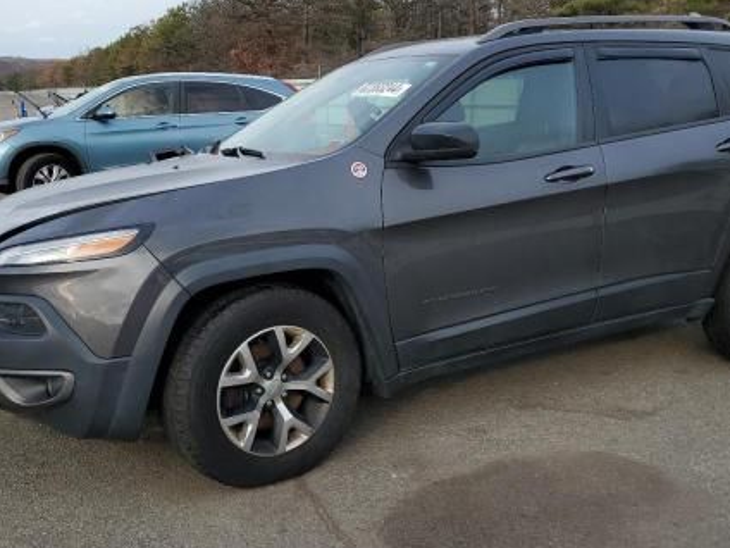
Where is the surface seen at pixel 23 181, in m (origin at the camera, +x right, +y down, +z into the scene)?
(-4.18, -1.13, 10.72)

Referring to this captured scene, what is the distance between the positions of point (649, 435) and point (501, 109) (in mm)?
1586

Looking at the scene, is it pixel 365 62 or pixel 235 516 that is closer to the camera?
pixel 235 516

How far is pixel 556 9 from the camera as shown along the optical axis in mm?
33357

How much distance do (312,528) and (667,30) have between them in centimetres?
314

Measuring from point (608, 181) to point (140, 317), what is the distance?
218 cm

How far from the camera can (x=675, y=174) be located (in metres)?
4.15

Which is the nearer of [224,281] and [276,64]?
[224,281]

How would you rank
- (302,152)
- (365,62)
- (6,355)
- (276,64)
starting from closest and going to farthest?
(6,355)
(302,152)
(365,62)
(276,64)

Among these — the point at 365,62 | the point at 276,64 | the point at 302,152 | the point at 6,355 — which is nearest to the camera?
the point at 6,355

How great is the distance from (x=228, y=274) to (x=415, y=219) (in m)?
0.81

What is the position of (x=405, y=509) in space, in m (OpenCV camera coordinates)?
(0.15, 0.87, 3.23)

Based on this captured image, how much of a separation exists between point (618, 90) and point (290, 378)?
83.0 inches

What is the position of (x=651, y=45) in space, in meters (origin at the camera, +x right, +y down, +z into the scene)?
(1.43, -1.14, 4.30)

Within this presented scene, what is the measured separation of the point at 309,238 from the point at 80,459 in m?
1.40

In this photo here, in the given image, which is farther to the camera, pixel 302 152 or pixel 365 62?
pixel 365 62

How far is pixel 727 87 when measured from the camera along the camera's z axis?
4.49 metres

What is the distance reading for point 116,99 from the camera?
1083cm

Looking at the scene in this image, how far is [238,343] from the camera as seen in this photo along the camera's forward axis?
3217mm

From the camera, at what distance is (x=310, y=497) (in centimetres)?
334

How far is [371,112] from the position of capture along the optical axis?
12.3ft

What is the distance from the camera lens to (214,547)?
9.85 feet

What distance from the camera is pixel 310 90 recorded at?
4541mm
